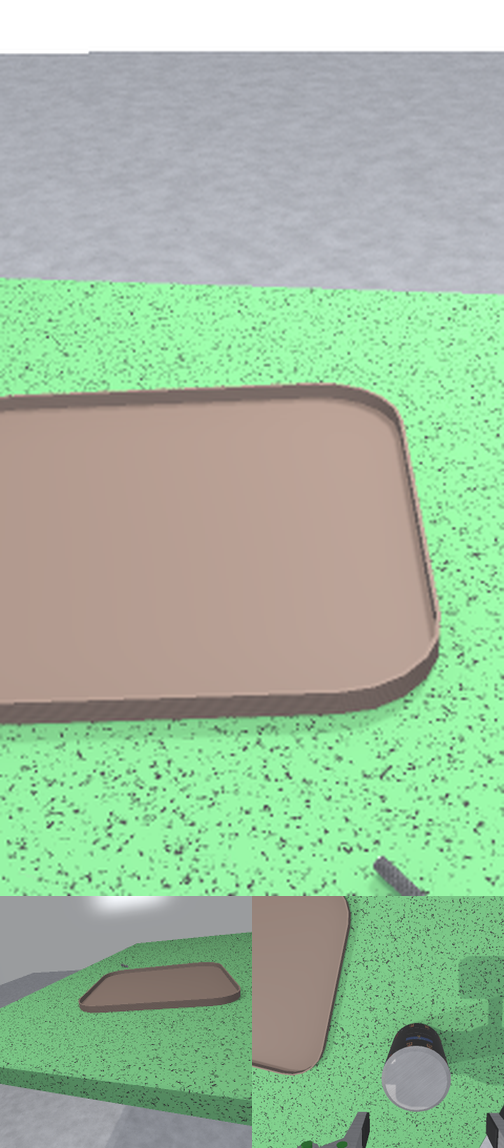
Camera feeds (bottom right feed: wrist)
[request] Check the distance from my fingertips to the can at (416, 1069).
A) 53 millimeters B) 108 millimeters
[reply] B
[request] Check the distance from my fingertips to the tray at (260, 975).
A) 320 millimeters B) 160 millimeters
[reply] A
